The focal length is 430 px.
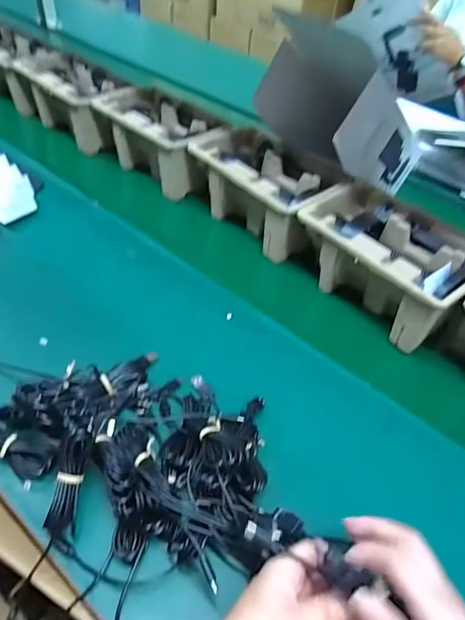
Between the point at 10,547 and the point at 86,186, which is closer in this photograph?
the point at 10,547

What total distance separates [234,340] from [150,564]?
12.87 inches

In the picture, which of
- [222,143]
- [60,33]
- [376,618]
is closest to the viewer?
[376,618]

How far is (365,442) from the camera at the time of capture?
556mm

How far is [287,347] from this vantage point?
0.621 meters

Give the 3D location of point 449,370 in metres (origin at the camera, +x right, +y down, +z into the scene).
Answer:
(0.294, 0.082, 0.584)

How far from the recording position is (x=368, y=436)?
555mm

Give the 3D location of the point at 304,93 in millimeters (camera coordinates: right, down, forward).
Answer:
(103, -309, 612)

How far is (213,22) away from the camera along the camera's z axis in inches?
81.89

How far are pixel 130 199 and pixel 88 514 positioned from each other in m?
0.616

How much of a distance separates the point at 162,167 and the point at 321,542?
60.1 centimetres

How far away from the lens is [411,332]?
0.531 m

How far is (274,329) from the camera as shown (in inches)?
24.65

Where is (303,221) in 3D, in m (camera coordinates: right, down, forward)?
(0.095, -0.119, 0.577)

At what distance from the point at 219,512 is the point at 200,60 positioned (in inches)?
92.75

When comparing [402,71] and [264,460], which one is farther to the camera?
[402,71]

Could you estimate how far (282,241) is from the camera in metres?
0.634

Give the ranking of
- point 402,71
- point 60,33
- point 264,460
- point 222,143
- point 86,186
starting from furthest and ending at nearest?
point 60,33 → point 402,71 → point 86,186 → point 222,143 → point 264,460

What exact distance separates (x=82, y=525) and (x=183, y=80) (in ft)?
7.919

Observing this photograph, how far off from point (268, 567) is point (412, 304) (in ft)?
1.075

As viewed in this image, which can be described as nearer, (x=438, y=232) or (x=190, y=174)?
(x=438, y=232)

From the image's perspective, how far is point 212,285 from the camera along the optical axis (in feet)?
2.069

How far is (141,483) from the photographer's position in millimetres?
369
